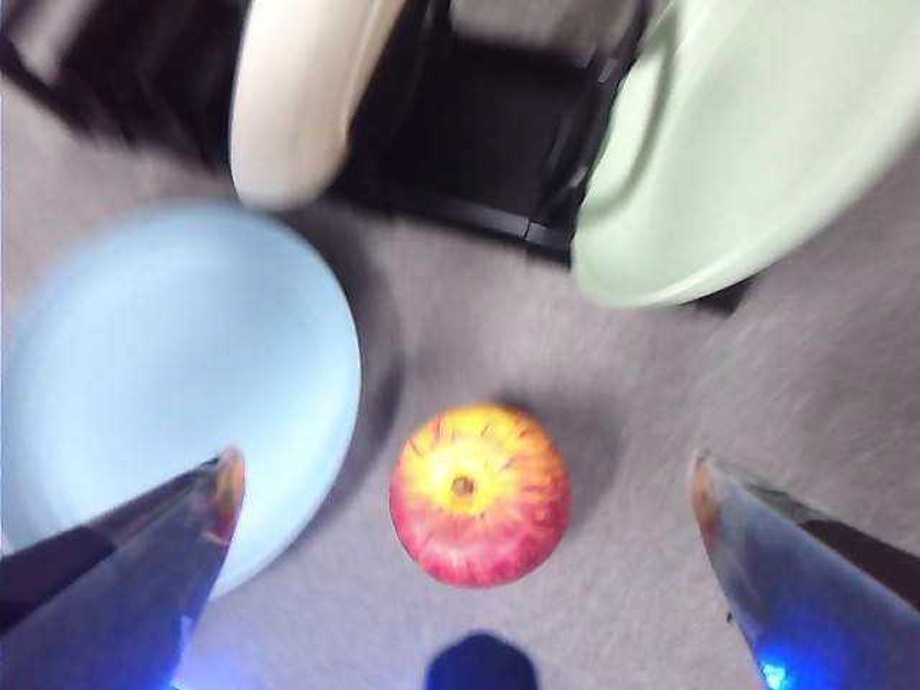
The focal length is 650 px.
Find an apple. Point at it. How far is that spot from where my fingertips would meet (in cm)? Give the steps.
Where the fingertips would meet: at (470, 468), depth ≈ 13.4 cm
Apple: at (480, 499), depth ≈ 23.6 cm
Ahead = object depth − fingertip depth = 23.6 − 13.4 = 10.2 cm
Right of the fingertips ≈ 0.4 cm
Down from the fingertips ≈ 3.1 cm
Total distance = √(ahead² + right² + down²) = √(10.2² + 0.4² + 3.1²) = 10.7 cm
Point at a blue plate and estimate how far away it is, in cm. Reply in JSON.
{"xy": [196, 337], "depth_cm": 34.5}
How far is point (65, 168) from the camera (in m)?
0.397
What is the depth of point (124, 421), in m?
0.335
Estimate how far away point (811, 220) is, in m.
0.171
